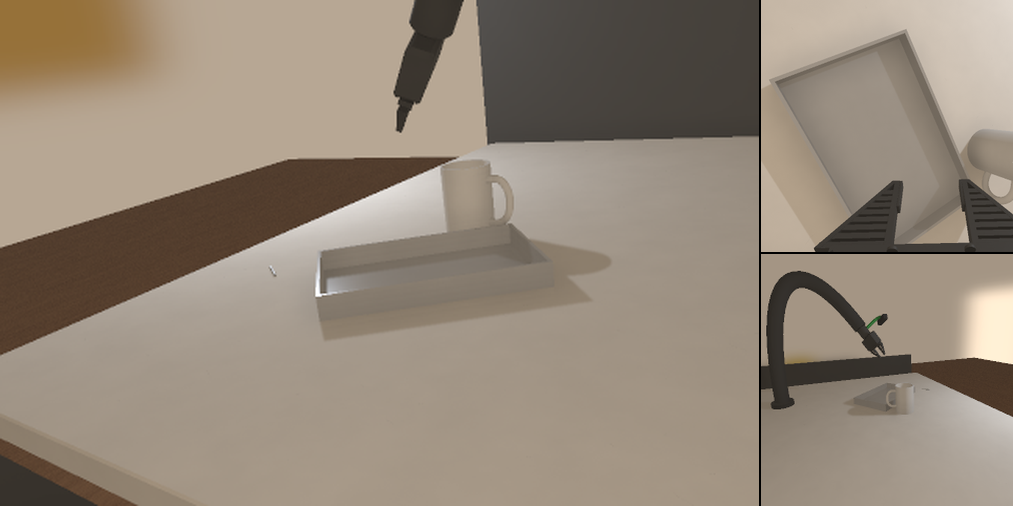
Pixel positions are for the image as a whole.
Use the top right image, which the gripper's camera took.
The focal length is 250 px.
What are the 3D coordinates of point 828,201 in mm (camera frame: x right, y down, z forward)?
(-71, 94, 328)

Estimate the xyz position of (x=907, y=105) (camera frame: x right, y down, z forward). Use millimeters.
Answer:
(29, -29, 344)

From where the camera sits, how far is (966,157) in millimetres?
373

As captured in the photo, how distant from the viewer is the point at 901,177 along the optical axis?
34.6 centimetres

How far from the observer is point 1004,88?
1.264ft

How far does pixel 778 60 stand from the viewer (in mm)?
309

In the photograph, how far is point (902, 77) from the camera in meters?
0.340

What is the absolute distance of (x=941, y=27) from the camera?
354 millimetres

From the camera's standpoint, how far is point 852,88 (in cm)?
32.6

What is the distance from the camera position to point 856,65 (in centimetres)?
32.6

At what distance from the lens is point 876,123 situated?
335 millimetres

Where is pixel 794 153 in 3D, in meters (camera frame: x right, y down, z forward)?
(-0.106, 0.033, 0.317)
